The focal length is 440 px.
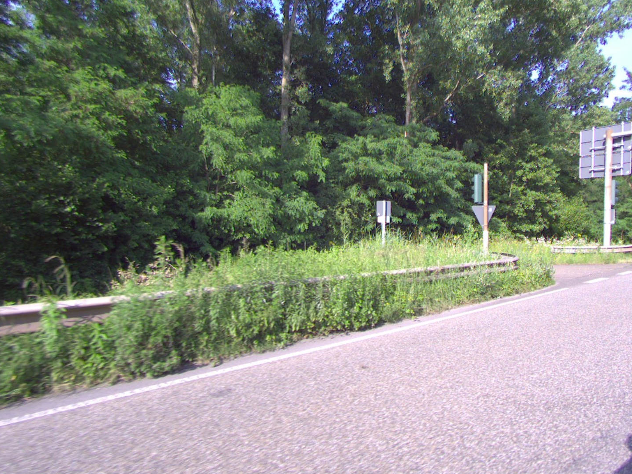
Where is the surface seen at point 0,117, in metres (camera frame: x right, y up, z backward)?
(-9.39, 3.43, -13.34)

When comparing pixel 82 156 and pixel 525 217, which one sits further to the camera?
pixel 525 217

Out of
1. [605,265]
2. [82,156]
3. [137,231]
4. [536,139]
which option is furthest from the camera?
[536,139]

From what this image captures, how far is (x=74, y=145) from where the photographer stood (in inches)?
552

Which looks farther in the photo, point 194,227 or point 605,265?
point 194,227

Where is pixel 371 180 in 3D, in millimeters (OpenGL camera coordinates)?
(3589, 3461, -27844)

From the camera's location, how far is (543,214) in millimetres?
40536

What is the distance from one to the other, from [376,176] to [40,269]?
17041 mm

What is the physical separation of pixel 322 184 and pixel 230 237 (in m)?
9.66

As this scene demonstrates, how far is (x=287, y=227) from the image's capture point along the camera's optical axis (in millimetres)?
21271

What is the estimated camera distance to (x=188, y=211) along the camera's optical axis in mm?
18840

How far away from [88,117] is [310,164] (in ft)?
36.3

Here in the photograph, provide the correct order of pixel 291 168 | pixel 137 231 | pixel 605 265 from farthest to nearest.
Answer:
pixel 291 168
pixel 605 265
pixel 137 231

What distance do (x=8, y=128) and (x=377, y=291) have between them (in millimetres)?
11733

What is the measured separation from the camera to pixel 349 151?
2329 centimetres

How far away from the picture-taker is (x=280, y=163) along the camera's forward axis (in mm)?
23340

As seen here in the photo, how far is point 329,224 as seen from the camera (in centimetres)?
2493

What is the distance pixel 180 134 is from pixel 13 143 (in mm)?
7863

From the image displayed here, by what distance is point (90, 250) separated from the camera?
13.7 m

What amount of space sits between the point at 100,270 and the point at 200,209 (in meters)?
6.52

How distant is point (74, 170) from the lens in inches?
559

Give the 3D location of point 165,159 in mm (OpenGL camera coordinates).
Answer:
(-6299, 3125, -18553)

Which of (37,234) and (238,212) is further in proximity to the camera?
(238,212)
